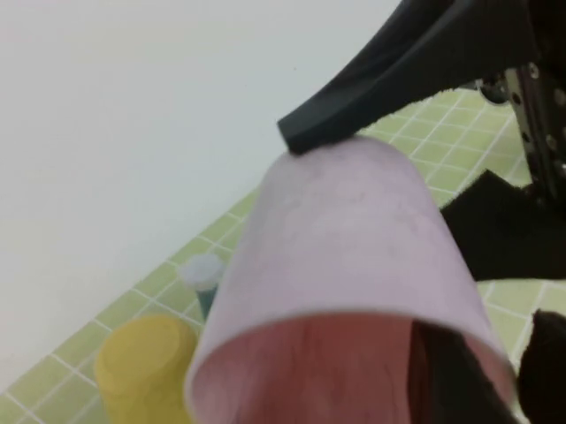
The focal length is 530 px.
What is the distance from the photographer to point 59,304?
1.630ft

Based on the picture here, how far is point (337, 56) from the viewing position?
0.73 m

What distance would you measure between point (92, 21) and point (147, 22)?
0.181ft

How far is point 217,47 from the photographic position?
0.55 m

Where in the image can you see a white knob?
[204, 275]

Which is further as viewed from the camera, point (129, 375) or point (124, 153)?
point (124, 153)

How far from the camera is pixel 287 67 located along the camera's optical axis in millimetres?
653

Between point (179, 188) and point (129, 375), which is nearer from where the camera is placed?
point (129, 375)

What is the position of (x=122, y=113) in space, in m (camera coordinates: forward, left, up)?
(0.480, 0.138, 0.095)

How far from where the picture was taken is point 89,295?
0.52 metres

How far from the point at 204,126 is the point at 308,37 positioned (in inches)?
7.71

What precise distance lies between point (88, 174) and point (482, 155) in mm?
489

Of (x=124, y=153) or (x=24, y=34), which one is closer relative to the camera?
(x=24, y=34)

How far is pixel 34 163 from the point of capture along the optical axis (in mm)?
427

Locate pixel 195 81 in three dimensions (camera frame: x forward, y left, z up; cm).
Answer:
(53.8, 8.2, 13.8)

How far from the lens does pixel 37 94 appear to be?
0.41 m

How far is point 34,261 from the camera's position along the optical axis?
0.46 meters

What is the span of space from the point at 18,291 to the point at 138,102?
195 millimetres

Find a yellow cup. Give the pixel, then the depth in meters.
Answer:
(146, 366), 0.299 meters
